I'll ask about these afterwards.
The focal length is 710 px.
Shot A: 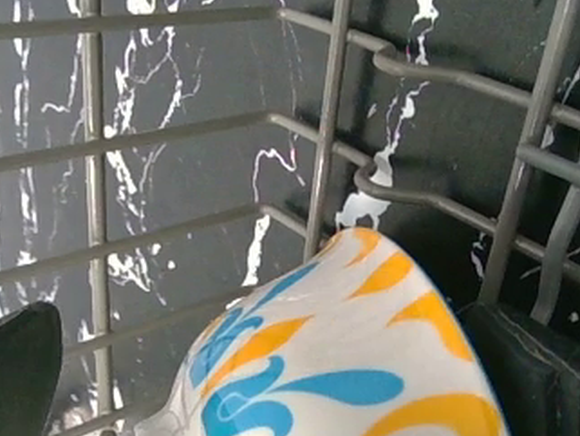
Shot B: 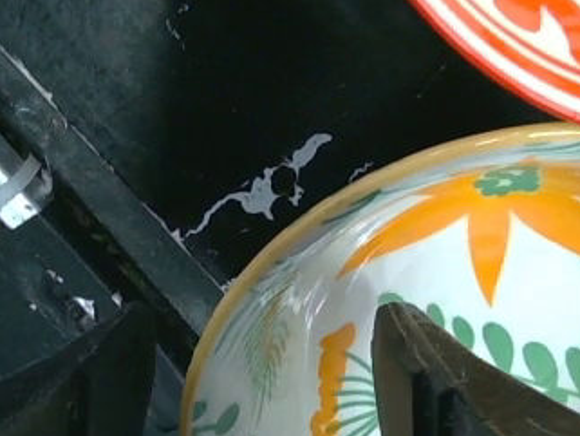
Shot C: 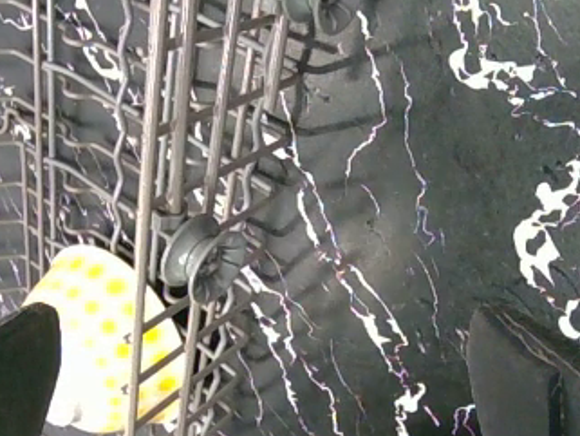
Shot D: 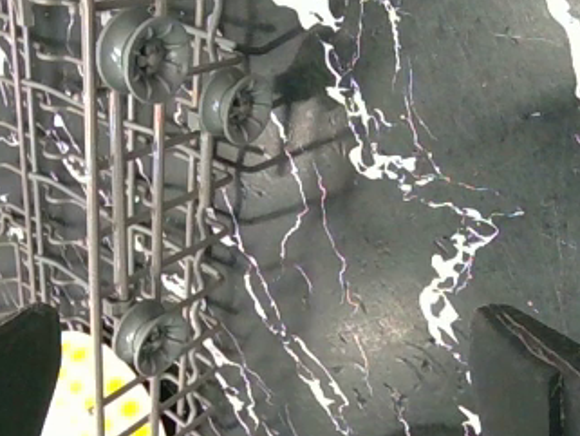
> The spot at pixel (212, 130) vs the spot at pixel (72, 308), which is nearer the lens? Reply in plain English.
Pretty sure it's the spot at pixel (212, 130).
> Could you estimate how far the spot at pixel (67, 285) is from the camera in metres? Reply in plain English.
Looks like 0.472 meters.
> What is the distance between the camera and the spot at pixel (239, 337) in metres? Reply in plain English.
Roughly 0.389 meters from the viewpoint.
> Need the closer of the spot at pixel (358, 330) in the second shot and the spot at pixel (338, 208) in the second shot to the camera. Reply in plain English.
It looks like the spot at pixel (338, 208) in the second shot is nearer.
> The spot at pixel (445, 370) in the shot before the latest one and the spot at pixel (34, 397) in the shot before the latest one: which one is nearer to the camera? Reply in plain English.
Closer: the spot at pixel (34, 397) in the shot before the latest one
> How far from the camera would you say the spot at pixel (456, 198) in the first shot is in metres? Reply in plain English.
0.164 meters from the camera.
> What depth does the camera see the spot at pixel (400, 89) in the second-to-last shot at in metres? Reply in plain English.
That's 0.275 meters.
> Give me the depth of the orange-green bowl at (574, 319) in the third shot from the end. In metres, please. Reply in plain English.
0.150 meters from the camera.
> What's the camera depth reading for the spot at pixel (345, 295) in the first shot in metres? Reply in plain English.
0.129 meters, roughly.
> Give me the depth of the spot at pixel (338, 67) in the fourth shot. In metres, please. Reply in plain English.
0.297 meters from the camera.
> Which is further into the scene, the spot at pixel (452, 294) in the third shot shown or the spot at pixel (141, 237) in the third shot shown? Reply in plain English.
I'd go with the spot at pixel (452, 294) in the third shot shown.
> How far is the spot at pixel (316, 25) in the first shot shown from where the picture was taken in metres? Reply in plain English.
Roughly 0.185 meters from the viewpoint.
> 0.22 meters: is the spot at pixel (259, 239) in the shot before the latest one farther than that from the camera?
yes
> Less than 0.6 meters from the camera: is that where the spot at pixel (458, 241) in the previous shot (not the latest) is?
yes
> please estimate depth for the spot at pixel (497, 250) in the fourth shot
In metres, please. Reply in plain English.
About 0.280 meters from the camera.
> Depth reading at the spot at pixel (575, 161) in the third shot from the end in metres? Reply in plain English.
Approximately 0.117 meters.
